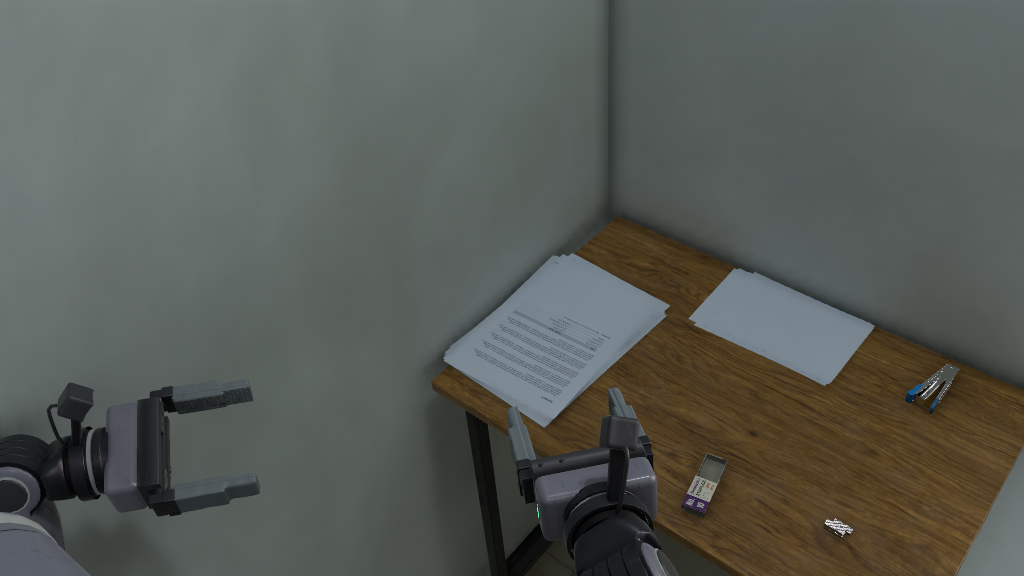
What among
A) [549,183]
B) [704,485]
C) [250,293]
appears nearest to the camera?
[250,293]

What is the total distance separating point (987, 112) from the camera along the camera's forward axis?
3.733 ft

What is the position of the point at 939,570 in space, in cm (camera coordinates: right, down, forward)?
(52.5, 34.7, 113.1)

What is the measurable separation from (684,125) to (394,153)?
1.705 feet

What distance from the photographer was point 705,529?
1.194 m

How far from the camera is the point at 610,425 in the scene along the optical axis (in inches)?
26.55

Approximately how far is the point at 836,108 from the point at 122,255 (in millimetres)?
933

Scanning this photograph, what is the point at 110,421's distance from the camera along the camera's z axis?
2.894 feet

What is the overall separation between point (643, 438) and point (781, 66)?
2.370 ft

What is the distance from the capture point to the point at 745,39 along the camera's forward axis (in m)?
1.303

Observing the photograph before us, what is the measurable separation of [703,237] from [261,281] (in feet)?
2.619

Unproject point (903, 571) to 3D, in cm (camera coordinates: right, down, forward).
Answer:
(48.2, 34.9, 113.3)

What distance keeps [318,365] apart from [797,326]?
0.740 metres

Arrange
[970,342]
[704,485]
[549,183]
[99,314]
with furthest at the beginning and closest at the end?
[549,183], [970,342], [704,485], [99,314]

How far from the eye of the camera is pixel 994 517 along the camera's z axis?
1.507 m

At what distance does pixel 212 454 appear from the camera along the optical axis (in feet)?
3.733

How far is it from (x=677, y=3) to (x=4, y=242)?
946 millimetres

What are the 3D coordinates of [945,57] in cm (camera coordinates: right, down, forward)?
(53.3, -28.4, 113.3)

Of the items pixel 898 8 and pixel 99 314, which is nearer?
pixel 99 314

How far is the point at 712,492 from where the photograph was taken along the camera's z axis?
1.220 meters

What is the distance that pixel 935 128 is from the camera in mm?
1194

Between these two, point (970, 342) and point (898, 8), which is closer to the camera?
point (898, 8)
